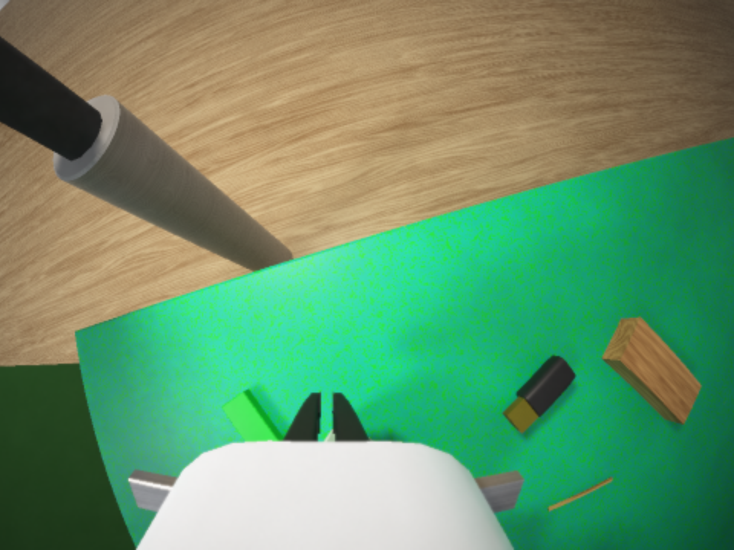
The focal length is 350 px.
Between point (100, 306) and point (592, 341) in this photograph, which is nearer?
point (592, 341)

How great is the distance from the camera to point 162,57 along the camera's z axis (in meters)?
0.98

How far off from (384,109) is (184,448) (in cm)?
91.4

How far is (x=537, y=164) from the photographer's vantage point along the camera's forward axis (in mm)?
843

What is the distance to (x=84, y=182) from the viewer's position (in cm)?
22.4

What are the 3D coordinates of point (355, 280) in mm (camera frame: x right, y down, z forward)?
(-7, 3, 208)

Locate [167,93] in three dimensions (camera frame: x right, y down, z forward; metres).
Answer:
(-0.662, -0.628, 0.943)

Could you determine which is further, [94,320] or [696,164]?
[94,320]

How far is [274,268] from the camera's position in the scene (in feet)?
0.69

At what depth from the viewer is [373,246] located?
0.690ft

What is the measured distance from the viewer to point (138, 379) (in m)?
0.20

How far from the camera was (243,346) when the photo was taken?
204 millimetres

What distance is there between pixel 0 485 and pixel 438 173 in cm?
107.2

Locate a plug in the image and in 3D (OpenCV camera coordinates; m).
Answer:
[540, 393], at (0.100, 0.066, 0.175)

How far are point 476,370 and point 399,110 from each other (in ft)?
2.79

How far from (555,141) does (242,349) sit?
0.99 m

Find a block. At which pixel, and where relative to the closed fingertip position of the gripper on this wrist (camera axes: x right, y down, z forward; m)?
[251,419], offset (-0.049, 0.029, 0.038)

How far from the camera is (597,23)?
36.50 inches

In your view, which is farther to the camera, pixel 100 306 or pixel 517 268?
pixel 100 306
